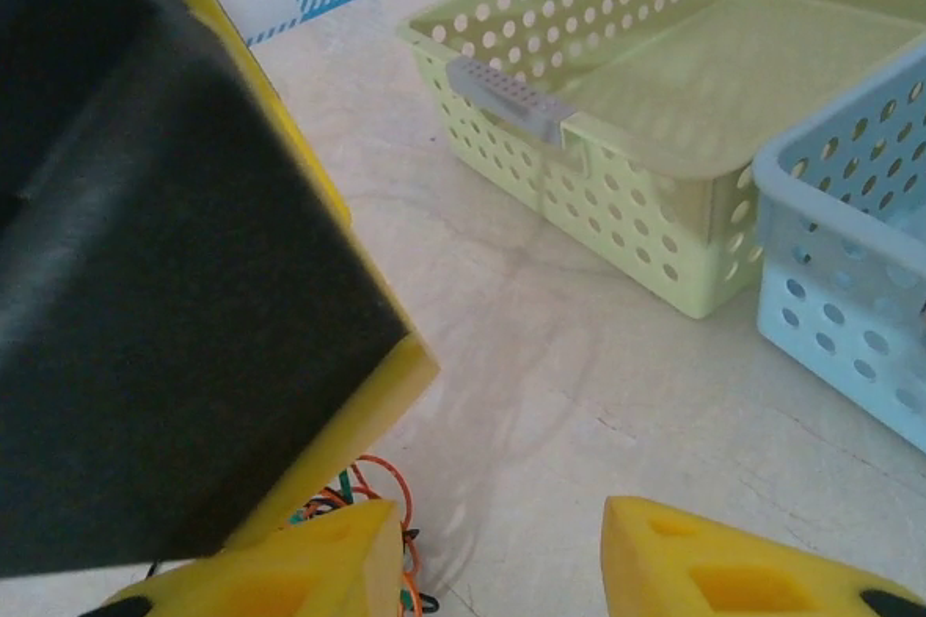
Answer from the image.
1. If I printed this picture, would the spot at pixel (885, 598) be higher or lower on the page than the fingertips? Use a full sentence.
The spot at pixel (885, 598) is lower in the picture.
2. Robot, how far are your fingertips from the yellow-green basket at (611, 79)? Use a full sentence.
The straight-line distance between the gripper tips and the yellow-green basket at (611, 79) is 35.4 centimetres.
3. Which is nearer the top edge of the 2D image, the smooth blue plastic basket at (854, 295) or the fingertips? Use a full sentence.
The smooth blue plastic basket at (854, 295) is nearer the top of the 2D image than the fingertips.
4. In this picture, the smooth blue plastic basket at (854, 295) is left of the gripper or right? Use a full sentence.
To grasp the smooth blue plastic basket at (854, 295), the jaws have to slide right.
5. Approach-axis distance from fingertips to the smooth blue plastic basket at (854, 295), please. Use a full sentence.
Counting only the direction the gripper points, the smooth blue plastic basket at (854, 295) is ahead of the jaw tips by 9.5 centimetres.
